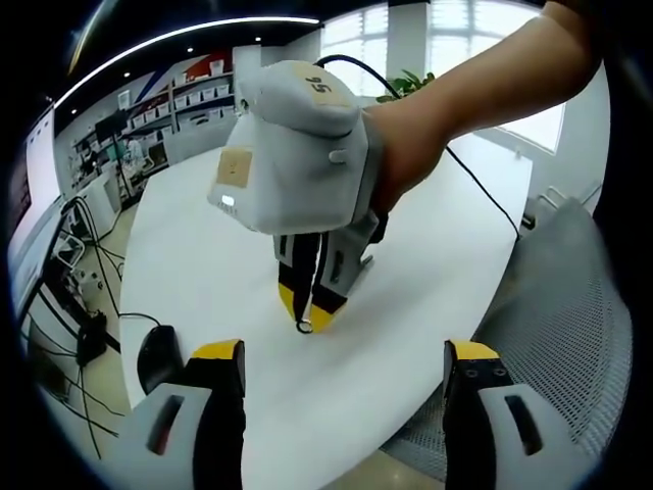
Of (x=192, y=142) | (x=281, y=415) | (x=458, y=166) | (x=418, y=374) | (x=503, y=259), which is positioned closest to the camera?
(x=281, y=415)

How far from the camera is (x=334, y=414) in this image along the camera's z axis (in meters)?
0.148

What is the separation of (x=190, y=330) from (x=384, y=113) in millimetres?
285

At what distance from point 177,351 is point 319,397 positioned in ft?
0.537

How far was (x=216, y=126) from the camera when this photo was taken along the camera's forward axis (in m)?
0.839

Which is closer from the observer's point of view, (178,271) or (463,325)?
(463,325)

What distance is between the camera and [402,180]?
12.6cm

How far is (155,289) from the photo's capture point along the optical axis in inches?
9.34

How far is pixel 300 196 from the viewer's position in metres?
0.079

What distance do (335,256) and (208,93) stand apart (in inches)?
196.09

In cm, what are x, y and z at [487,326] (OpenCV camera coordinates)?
(18.7, 9.6, 21.2)

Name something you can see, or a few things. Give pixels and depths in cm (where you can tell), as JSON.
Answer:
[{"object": "table", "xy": [205, 256], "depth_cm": 29.4}, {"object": "grey mesh chair", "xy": [551, 338]}]

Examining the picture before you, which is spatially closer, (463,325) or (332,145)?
(332,145)

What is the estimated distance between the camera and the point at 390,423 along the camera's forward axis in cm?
14.0

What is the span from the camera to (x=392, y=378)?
0.173 meters

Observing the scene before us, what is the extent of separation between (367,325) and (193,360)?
0.178m

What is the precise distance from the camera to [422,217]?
37.6cm

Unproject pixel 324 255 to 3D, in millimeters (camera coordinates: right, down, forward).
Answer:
(-9, 4, 152)
